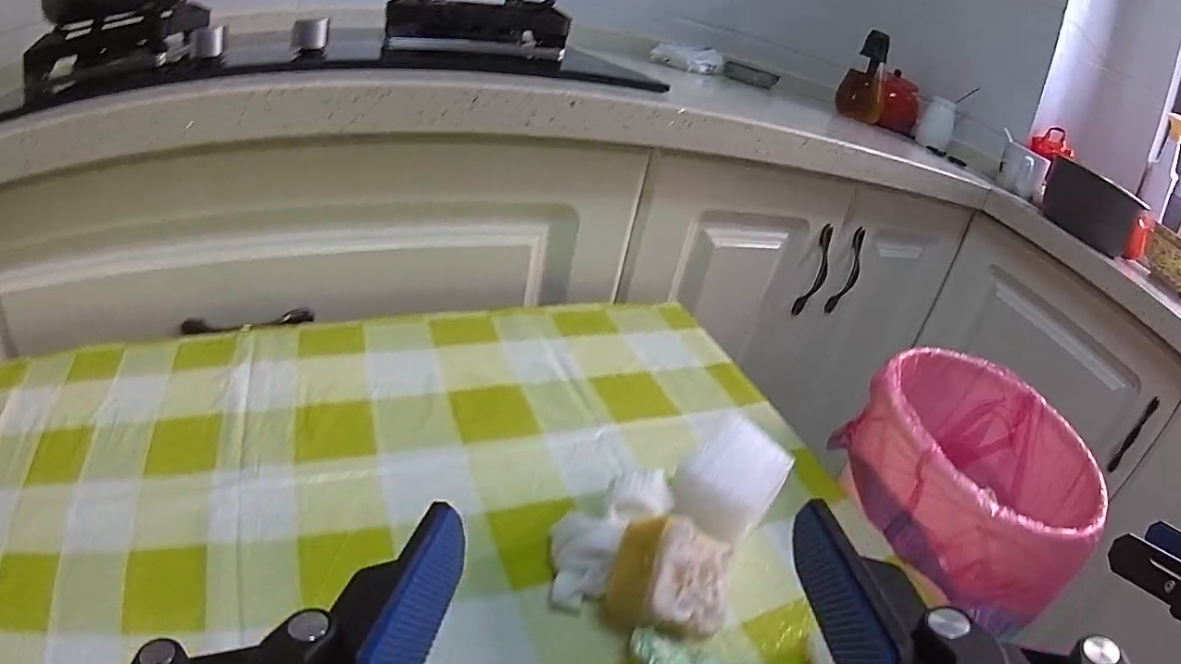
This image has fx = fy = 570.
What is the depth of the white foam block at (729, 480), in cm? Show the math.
True size ≈ 5.3 cm
Endpoints: (691, 451), (768, 509)
Size in the image = sqrt((768 - 691)^2 + (509 - 451)^2) = 96 px
Distance = focal length * true size / size in the image = 570 * 5.3 / 96 = 31.5 cm
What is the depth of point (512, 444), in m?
0.375
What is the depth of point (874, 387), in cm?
43.4
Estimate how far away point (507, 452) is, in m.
0.369
